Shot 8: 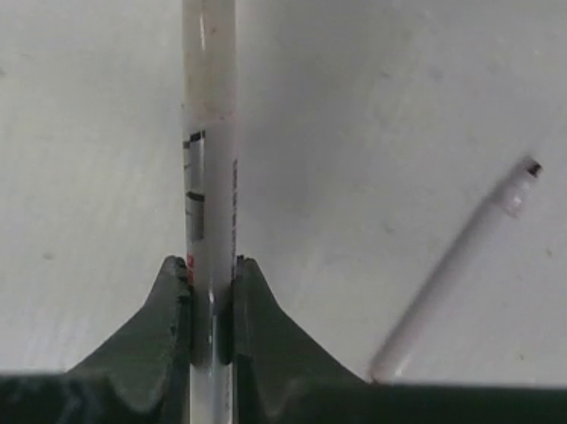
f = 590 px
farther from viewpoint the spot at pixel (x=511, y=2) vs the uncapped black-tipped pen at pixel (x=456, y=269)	The uncapped black-tipped pen at pixel (x=456, y=269).
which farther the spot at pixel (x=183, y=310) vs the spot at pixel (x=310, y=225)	The spot at pixel (x=310, y=225).
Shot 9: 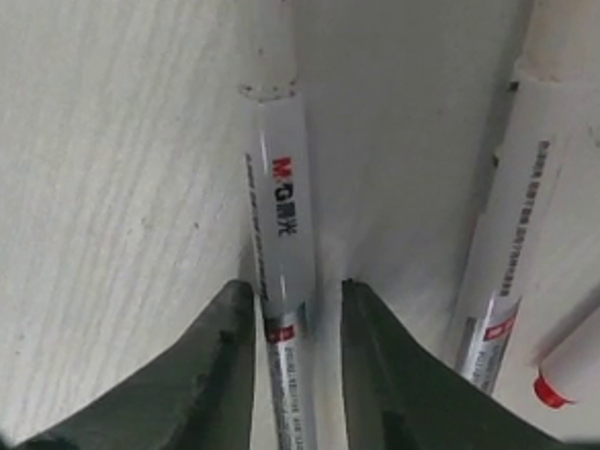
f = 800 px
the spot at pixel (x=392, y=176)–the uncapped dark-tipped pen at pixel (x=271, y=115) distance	2.3cm.
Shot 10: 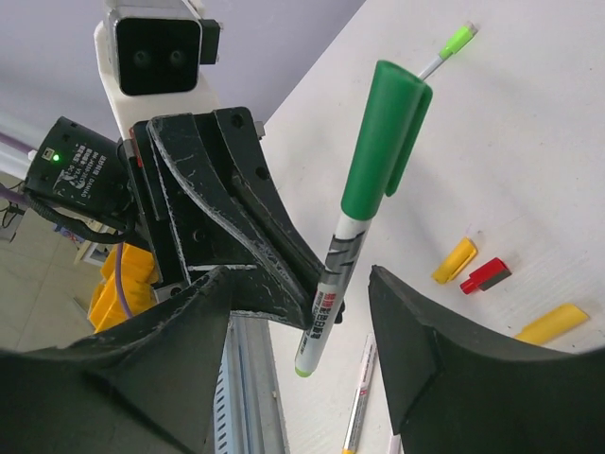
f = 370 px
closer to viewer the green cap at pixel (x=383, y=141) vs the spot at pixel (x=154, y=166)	The green cap at pixel (x=383, y=141).
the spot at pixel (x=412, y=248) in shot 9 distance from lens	14.1cm.
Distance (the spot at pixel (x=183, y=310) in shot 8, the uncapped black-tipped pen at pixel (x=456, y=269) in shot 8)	10.6cm.
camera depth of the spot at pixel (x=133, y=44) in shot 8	16.2cm.
